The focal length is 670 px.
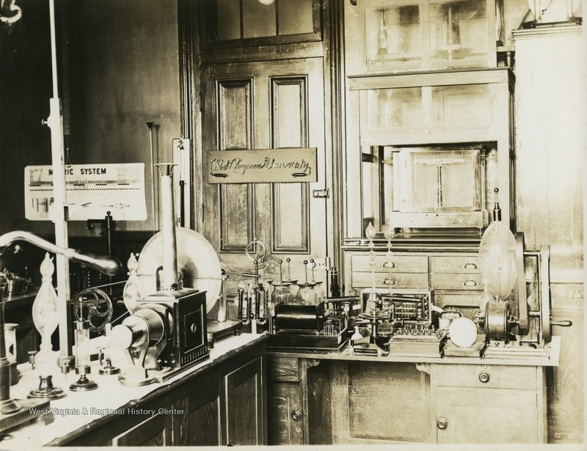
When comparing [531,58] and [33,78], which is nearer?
[531,58]

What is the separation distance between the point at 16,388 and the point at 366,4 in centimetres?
353

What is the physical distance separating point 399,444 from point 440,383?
3.78ft

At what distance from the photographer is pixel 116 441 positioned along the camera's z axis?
7.58 ft

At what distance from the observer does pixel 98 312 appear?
9.41 ft

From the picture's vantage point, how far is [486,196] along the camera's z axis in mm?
4855

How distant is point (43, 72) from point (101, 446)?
14.4 feet

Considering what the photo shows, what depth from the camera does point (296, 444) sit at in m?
3.74

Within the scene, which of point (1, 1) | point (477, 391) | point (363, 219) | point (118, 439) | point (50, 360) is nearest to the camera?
point (118, 439)

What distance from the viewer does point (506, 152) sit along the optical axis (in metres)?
4.34

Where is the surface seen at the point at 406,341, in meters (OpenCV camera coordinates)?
(0.61, 0.62, 3.60)

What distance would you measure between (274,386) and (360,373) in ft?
3.54

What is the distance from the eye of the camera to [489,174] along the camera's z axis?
4879mm

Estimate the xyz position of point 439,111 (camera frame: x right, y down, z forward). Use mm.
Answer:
(989, -768, 4520)

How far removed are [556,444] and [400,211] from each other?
6.00ft

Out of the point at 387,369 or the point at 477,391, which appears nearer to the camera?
the point at 477,391

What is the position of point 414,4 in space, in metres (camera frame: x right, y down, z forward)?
(0.85, -1.55, 4.68)

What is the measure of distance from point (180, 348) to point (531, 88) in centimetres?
308

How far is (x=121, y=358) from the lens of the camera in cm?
297

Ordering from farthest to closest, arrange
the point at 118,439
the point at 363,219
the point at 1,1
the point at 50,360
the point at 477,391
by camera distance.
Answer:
the point at 363,219 → the point at 1,1 → the point at 477,391 → the point at 50,360 → the point at 118,439

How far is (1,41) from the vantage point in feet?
15.4

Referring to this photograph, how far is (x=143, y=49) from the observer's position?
5625 millimetres

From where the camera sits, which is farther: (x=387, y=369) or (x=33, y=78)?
(x=33, y=78)
